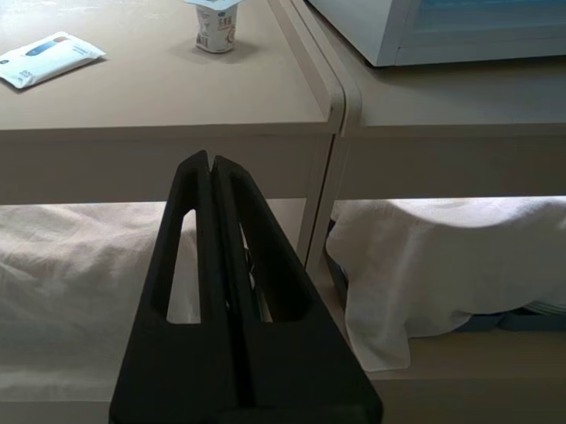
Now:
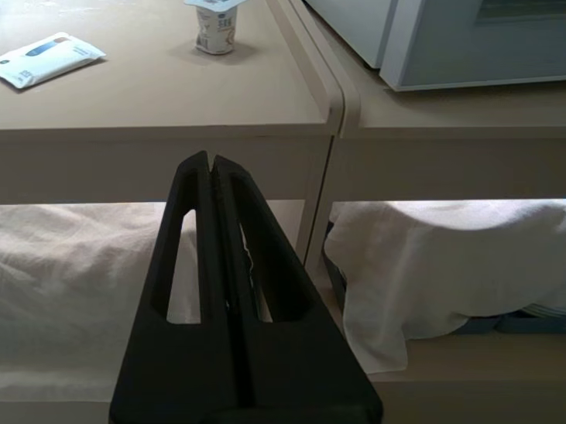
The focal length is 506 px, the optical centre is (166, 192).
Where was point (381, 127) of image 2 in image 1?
[382, 125]
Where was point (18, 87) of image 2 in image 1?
[18, 87]
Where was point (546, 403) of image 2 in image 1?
[549, 400]
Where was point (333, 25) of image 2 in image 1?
[333, 23]
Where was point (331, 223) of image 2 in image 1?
[332, 222]
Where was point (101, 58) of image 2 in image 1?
[101, 57]
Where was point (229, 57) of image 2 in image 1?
[229, 56]
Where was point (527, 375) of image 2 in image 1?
[530, 372]
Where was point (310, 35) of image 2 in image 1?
[311, 33]
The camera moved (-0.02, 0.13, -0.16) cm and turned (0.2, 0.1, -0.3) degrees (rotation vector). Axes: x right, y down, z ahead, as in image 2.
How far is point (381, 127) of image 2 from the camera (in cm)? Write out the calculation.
Match in image 1: (382, 125)
Lens distortion: small
Corrected for the turn = (382, 125) rotated by (-0.2, -0.1, 0.3) degrees = (381, 128)
Disparity in y = 128 - 127 = 1 px, too small to triangulate
Estimated depth ≈ 49.0 cm
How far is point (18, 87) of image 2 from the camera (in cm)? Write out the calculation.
Match in image 1: (18, 87)
Lens distortion: small
Corrected for the turn = (18, 87) rotated by (-0.2, -0.1, 0.3) degrees = (18, 88)
Disparity in y = 88 - 87 = 1 px, too small to triangulate
Estimated depth ≈ 55.0 cm
